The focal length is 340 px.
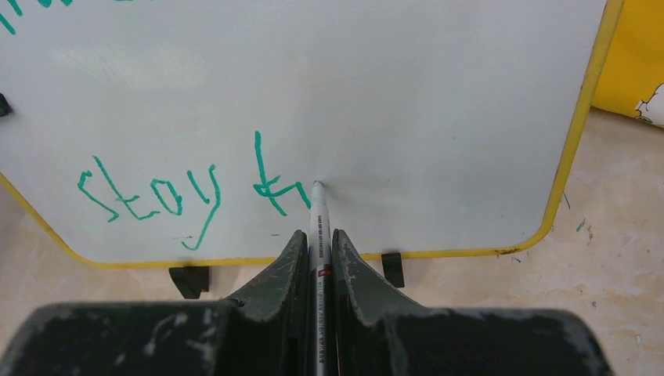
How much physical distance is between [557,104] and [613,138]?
0.14 metres

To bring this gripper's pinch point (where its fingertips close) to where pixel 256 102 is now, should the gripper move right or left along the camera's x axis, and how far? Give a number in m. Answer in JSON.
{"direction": "left", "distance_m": 0.035}

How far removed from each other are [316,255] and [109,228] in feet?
0.66

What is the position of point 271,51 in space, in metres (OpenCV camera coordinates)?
(-0.029, -0.065, 0.158)

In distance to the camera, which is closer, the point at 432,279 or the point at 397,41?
the point at 397,41

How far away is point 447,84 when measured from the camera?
16.0cm

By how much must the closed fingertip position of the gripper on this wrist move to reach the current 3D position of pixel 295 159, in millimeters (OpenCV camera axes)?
(-17, -38, 45)

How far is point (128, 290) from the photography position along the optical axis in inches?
11.55

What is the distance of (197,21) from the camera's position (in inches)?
5.98

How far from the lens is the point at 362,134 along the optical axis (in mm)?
181

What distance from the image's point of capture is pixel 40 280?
1.026 feet

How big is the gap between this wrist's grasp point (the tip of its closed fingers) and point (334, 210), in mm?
67

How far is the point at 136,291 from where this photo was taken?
29.2 cm

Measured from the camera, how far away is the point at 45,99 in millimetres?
182

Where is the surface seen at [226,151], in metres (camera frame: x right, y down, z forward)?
(-0.061, -0.022, 0.195)

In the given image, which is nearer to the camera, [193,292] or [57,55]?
[57,55]

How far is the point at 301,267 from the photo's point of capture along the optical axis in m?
0.10

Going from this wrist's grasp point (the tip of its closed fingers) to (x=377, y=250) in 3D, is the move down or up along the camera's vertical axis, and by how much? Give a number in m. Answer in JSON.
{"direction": "down", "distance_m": 0.021}

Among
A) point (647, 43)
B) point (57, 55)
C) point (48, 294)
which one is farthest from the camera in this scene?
point (48, 294)

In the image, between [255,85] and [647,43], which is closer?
[255,85]

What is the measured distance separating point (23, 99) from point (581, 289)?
0.36m

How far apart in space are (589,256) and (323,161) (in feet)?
0.65

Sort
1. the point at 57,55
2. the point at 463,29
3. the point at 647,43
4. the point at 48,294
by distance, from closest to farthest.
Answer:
the point at 463,29
the point at 57,55
the point at 647,43
the point at 48,294

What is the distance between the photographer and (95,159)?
205 millimetres

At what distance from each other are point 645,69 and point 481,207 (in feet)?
0.51

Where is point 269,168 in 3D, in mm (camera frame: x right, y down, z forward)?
(-37, -13, 199)

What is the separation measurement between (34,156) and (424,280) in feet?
0.89
